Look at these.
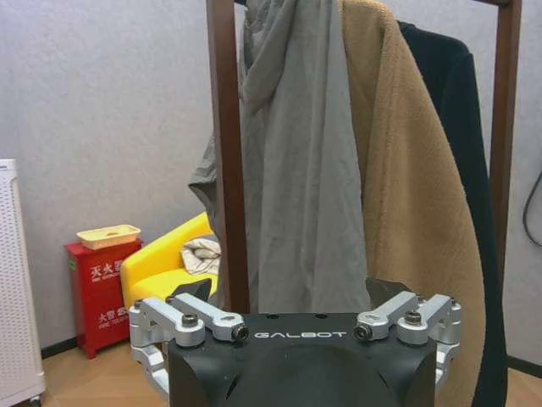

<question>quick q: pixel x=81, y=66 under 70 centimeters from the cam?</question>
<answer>No.</answer>
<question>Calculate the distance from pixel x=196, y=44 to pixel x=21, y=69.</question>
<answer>About 103 centimeters.</answer>
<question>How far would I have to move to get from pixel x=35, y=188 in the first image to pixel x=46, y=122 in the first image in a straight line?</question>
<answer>It's about 34 centimeters.</answer>
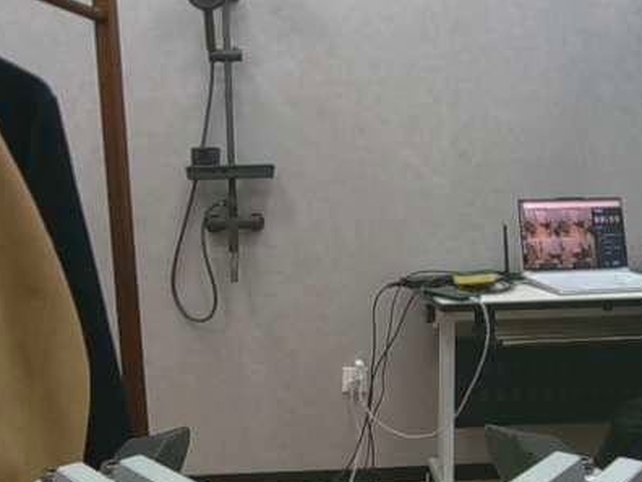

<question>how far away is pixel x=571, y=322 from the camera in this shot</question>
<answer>It's roughly 175 centimeters from the lens.</answer>
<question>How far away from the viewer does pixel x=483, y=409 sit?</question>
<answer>It's 201 centimeters away.</answer>
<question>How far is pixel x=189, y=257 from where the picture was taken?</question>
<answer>I'd estimate 212 centimeters.</answer>
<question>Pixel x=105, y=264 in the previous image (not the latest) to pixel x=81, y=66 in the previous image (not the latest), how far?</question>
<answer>About 105 centimeters.</answer>
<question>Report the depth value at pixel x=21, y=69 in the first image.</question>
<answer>Depth: 157 centimeters.</answer>
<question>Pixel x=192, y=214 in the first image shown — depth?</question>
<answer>The camera is 229 centimeters from pixel x=192, y=214 in the first image shown.</answer>
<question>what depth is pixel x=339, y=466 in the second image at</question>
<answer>220 centimeters from the camera.</answer>
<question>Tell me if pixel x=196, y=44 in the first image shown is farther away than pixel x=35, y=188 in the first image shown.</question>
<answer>Yes.</answer>
